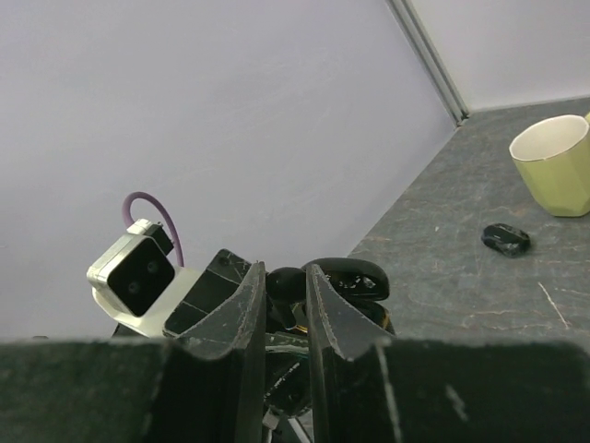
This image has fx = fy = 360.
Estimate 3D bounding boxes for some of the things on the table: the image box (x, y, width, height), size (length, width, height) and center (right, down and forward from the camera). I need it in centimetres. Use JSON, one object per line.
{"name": "black computer mouse", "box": [481, 223, 50, 34], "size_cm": [5.3, 3.8, 2.6], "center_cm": [28.8, 2.8, 48.8]}

